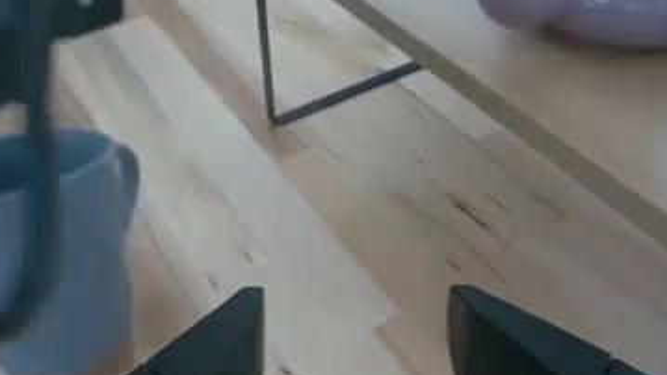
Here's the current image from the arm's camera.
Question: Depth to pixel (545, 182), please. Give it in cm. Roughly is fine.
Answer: 41

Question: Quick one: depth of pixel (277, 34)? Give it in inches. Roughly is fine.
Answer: 22

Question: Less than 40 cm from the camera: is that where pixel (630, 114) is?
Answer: yes

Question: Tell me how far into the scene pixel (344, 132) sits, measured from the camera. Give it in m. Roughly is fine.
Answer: 0.45

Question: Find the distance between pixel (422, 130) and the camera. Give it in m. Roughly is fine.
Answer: 0.45

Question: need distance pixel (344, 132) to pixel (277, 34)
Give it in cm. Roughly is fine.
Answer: 16

